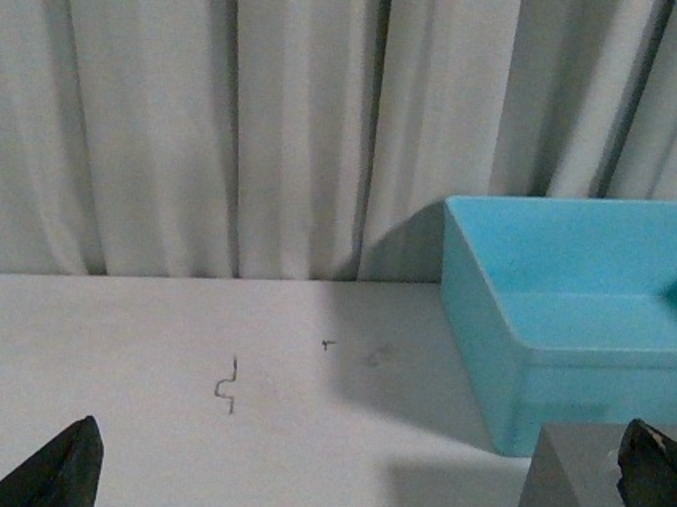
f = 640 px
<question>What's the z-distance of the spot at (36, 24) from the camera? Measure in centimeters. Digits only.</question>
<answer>51.1</answer>
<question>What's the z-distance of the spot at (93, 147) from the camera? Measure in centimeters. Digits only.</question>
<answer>56.2</answer>
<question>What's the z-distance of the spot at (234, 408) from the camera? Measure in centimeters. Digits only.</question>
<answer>48.5</answer>
